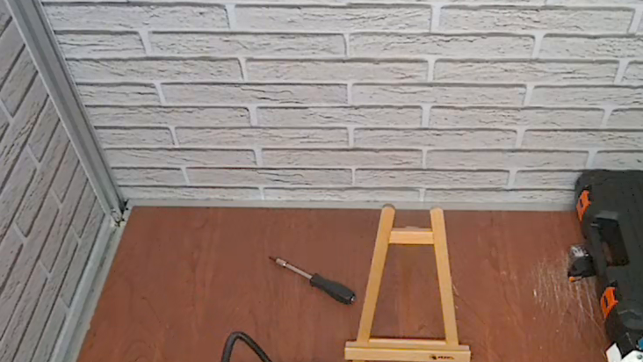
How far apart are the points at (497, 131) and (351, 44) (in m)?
0.306
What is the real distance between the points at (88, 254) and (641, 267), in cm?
98.6
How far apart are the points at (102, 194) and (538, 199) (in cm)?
84.8
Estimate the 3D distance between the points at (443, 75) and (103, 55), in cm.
55.1
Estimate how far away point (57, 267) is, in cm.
106.5
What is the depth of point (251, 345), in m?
0.818
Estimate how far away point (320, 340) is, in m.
1.033
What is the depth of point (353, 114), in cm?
111.6
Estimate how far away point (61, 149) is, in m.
1.084
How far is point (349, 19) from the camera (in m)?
0.979
